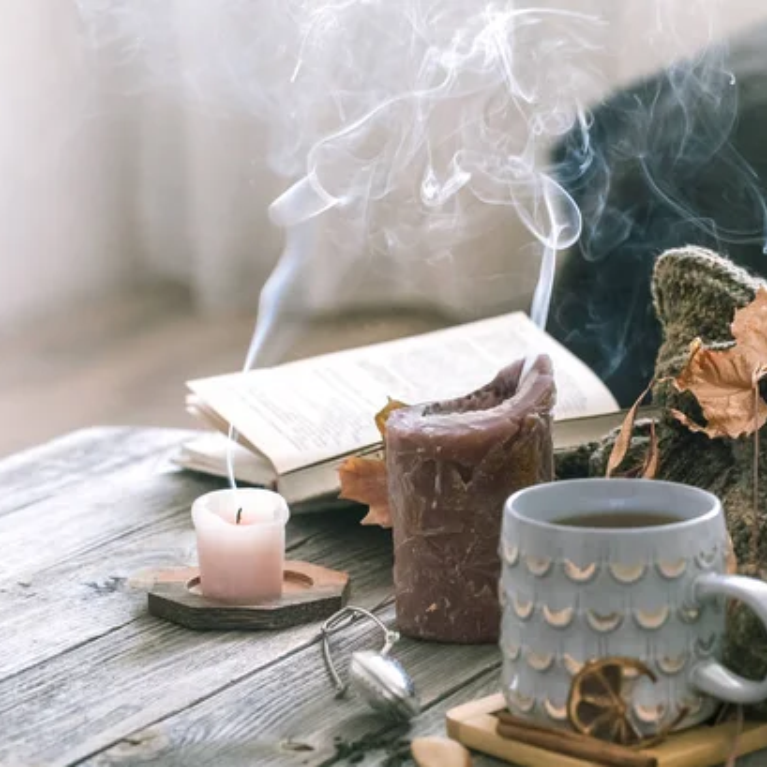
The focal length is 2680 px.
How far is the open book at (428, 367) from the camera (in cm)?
162.1
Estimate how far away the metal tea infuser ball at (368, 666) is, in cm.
118.8
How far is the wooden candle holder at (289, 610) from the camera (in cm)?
133.5
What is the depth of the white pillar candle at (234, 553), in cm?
134.2
